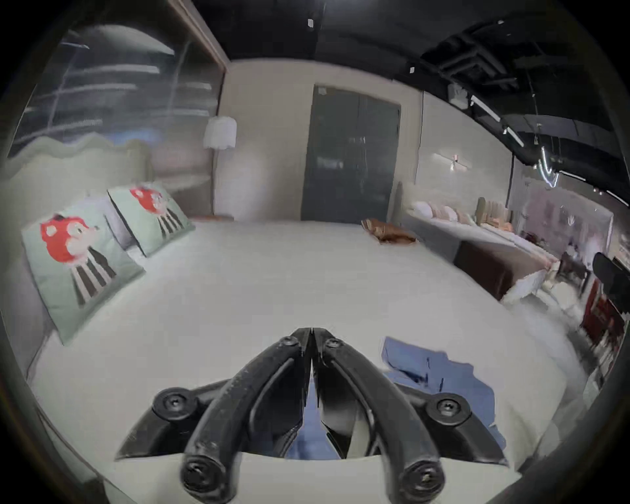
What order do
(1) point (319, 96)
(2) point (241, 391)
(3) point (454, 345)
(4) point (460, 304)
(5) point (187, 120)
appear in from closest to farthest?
(2) point (241, 391) → (3) point (454, 345) → (4) point (460, 304) → (5) point (187, 120) → (1) point (319, 96)

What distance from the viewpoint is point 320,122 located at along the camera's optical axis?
2134 mm

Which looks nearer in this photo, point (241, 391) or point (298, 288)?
point (241, 391)

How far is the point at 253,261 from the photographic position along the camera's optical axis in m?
0.663

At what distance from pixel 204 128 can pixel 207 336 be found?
2038 mm

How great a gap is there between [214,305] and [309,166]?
2.373 m

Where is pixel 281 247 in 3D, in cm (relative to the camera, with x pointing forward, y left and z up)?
(80.6, 15.0, 1.8)

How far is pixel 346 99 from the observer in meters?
2.006

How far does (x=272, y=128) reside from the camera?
2179mm

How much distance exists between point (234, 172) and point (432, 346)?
2.799 metres

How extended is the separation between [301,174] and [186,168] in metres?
1.531

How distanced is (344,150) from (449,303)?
238.7cm

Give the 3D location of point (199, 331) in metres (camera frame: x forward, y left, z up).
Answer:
(0.338, 0.257, -0.176)

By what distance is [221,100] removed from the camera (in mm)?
1878

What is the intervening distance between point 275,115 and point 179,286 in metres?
2.572

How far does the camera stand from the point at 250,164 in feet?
7.684

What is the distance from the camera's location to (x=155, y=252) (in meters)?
0.628

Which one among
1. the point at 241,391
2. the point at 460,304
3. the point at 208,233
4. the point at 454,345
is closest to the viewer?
the point at 241,391

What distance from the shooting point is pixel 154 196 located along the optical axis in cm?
73.1

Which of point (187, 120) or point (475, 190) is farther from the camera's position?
point (475, 190)

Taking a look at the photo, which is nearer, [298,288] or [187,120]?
[298,288]

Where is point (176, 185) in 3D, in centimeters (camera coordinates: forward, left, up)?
(157.4, 150.3, 71.8)

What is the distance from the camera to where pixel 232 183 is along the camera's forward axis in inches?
94.56
